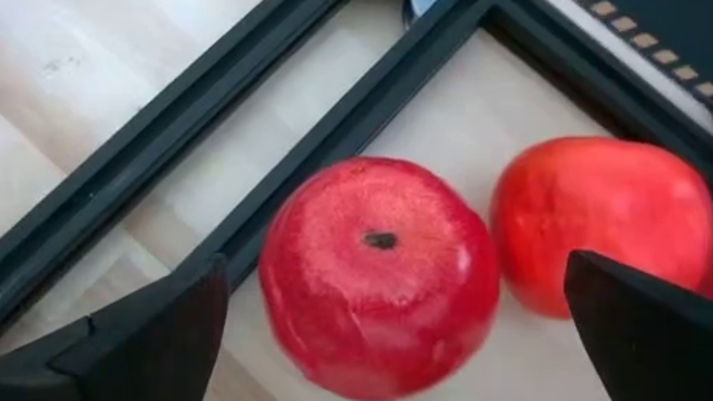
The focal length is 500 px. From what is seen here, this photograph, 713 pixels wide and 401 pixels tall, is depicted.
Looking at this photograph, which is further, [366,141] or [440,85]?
[440,85]

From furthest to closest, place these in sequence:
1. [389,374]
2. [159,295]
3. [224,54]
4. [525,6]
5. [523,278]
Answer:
[525,6]
[224,54]
[523,278]
[389,374]
[159,295]

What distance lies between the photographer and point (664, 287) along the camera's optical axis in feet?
0.281

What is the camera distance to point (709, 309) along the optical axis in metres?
0.076

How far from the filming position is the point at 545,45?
225mm

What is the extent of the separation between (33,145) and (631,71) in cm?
26.2

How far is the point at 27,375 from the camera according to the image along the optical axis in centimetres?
5.8

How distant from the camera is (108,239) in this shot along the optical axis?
0.203 m

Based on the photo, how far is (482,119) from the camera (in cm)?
23.4

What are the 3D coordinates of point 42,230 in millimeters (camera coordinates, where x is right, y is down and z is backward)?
(-118, 11, -185)

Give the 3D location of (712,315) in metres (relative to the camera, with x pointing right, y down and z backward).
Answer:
(0.053, 0.017, -0.074)

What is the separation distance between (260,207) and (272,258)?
50 mm

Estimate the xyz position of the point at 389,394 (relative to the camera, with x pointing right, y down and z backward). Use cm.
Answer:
(1.0, 5.7, -15.0)

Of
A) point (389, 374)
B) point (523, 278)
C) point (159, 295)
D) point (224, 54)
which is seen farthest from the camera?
point (224, 54)

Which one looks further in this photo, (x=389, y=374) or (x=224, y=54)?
(x=224, y=54)

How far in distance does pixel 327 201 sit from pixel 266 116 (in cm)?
8.9

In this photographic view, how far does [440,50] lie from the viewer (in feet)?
0.723

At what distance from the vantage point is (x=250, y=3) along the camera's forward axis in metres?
0.231

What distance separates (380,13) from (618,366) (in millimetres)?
195

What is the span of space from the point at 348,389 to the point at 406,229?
51 millimetres

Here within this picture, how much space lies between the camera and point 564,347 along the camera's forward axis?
0.215 meters

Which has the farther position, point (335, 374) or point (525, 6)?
point (525, 6)

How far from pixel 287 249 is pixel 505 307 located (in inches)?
4.49
